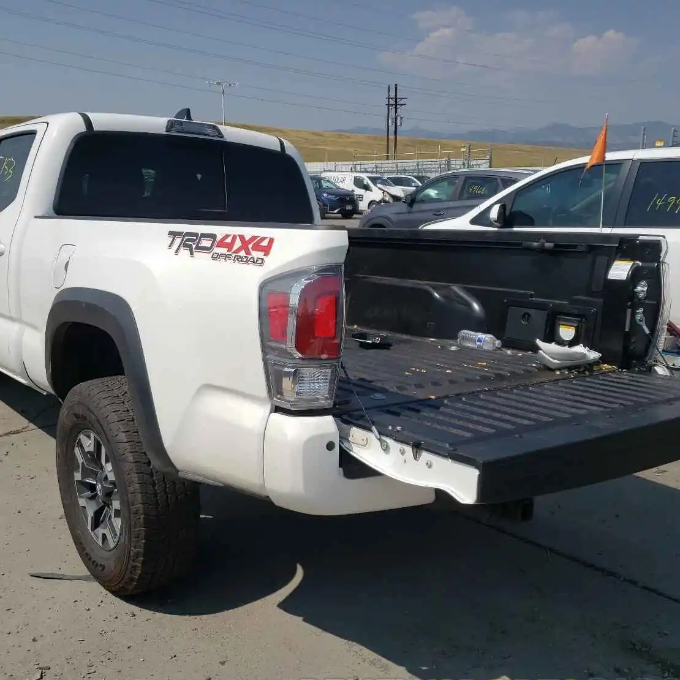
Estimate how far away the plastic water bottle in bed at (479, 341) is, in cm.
411.3
